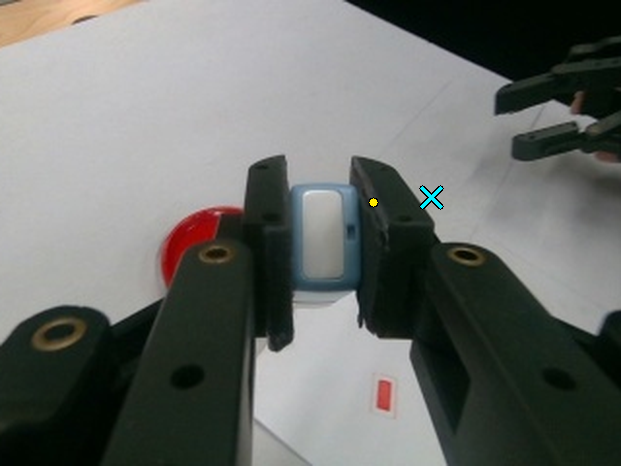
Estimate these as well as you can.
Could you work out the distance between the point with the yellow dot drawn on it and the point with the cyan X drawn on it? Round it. 24 cm
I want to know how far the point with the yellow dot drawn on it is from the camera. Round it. 9 cm
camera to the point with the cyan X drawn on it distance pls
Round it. 33 cm
